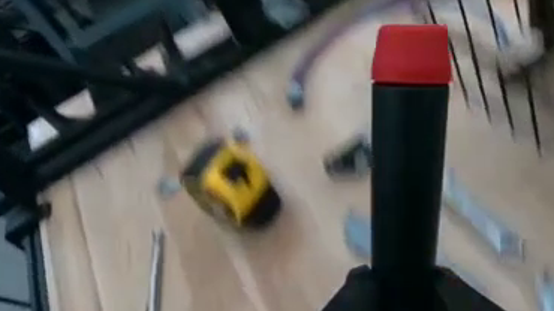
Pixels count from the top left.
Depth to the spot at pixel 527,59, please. Roughly 47.6 cm.
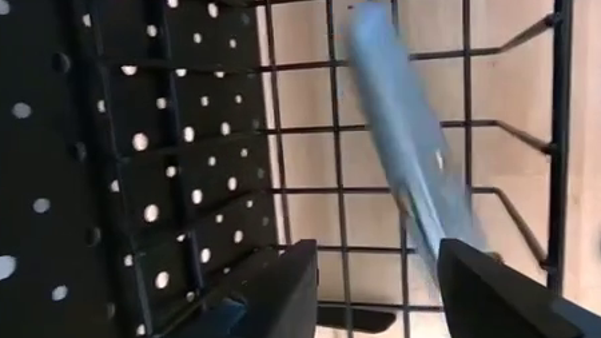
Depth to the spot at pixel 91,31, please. Roughly 14.0 cm.
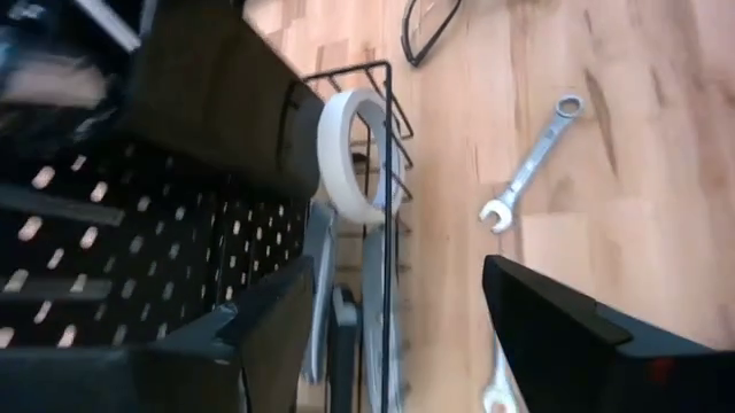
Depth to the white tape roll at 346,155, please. Roughly 25.6 cm.
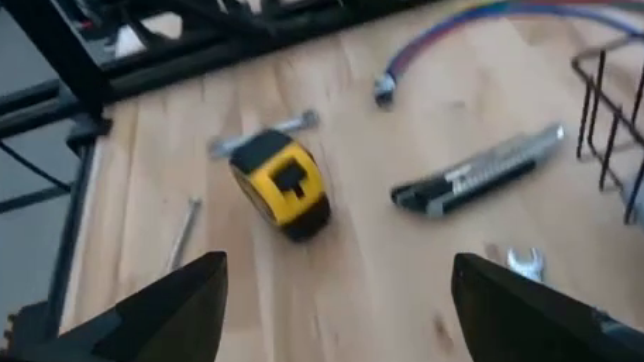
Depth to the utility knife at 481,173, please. Roughly 37.2 cm.
